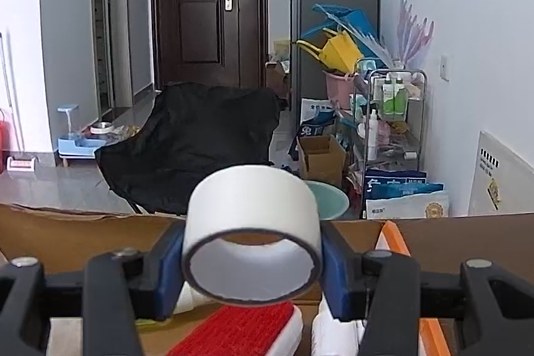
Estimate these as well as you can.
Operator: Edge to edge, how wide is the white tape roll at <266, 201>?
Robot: The white tape roll at <266, 201>: about 3.6 cm.
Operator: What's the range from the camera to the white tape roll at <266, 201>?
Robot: 12.0 cm from the camera.
